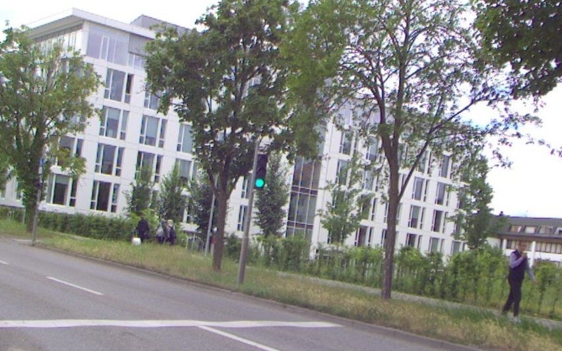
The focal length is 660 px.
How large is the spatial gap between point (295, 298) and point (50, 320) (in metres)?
6.13

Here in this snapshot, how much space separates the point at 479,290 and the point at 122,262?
11.5 meters

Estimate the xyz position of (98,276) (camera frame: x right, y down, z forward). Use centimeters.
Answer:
(-483, 260, 1714)

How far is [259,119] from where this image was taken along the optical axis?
2033cm

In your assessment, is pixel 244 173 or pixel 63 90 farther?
pixel 63 90

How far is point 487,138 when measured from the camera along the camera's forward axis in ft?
48.6

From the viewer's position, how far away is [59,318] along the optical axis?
31.1 feet

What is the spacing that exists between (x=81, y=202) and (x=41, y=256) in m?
41.8

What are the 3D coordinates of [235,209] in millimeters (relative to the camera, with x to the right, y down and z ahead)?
(-4983, 3685, 71525)

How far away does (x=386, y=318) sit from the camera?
11952 mm

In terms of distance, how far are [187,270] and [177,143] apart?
161ft

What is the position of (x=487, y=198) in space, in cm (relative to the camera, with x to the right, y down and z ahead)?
(869, 98, 2789)

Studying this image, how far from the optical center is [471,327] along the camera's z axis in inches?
435

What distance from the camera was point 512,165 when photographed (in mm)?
15258

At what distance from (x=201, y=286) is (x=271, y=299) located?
2.73 metres

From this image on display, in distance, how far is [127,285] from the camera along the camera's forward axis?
1566 cm

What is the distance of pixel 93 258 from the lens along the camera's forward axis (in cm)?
2221

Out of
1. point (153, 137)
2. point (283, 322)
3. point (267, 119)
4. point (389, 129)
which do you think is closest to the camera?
point (283, 322)

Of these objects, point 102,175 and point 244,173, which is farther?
point 102,175

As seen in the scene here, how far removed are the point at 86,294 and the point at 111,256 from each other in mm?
9321

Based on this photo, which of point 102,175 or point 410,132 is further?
point 102,175

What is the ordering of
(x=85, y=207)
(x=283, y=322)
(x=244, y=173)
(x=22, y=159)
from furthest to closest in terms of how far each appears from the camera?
(x=85, y=207), (x=22, y=159), (x=244, y=173), (x=283, y=322)

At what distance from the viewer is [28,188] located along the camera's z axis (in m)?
35.6
